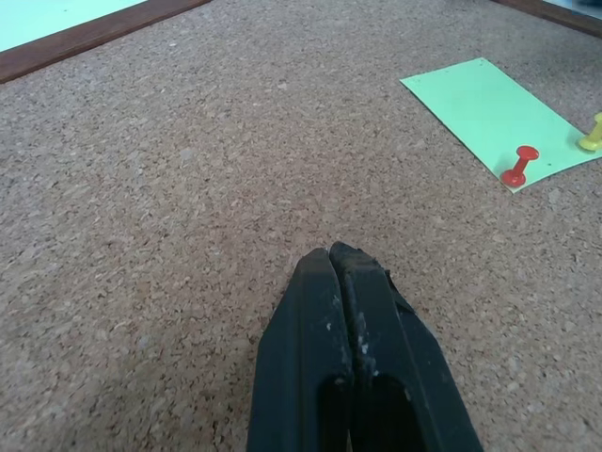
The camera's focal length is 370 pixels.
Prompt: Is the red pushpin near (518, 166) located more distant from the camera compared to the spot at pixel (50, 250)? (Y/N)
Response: Y

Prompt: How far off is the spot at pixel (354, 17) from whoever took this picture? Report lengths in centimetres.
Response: Around 19.6 cm.

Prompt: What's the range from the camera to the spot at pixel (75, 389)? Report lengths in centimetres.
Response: 8.4 cm or so.

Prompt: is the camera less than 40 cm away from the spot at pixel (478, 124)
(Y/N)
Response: Y

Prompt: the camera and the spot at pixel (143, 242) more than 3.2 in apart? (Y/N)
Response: Y

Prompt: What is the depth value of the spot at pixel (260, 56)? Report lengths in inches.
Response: The spot at pixel (260, 56) sits about 6.6 in away.

